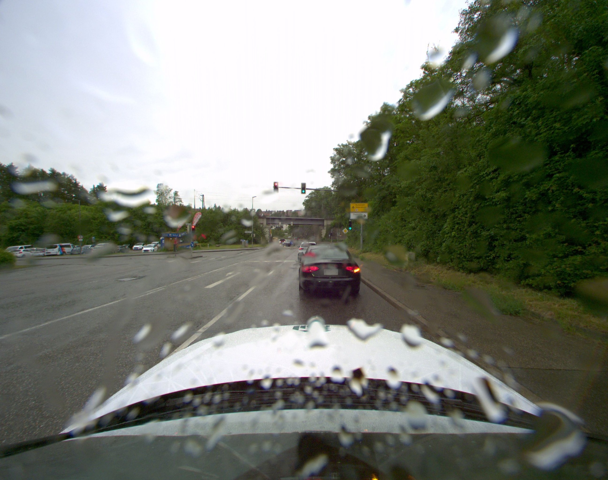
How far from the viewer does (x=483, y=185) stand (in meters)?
6.97

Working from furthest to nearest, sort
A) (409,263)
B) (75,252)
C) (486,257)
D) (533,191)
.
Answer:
(75,252) > (409,263) > (486,257) > (533,191)

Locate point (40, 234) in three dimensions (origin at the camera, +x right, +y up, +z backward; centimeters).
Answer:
(-5934, 91, -5046)

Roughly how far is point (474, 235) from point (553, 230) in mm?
2474

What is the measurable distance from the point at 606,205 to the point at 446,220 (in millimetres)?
4239

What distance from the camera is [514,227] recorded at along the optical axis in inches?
222

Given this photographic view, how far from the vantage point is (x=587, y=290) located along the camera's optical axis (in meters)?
4.19

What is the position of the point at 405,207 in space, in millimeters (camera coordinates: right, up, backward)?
(5443, 1712, -12745)

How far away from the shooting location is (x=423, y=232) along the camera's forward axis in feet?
34.1

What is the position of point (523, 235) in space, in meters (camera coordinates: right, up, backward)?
(5.14, 0.08, -5.44)

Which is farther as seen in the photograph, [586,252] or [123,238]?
[123,238]

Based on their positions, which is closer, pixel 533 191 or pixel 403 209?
pixel 533 191

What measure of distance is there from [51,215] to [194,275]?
7543 centimetres

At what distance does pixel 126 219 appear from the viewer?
53421 mm

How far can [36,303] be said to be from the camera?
5.84 meters

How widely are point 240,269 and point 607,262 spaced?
1245 centimetres

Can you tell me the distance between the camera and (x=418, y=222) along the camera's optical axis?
1113 centimetres

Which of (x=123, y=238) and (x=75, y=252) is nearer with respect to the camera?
(x=75, y=252)

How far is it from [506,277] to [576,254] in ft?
5.60

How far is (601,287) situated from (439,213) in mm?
5738

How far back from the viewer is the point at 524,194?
5207 millimetres

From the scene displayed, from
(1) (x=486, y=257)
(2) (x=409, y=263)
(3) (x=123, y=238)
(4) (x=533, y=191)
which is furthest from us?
(3) (x=123, y=238)

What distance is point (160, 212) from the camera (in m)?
60.8
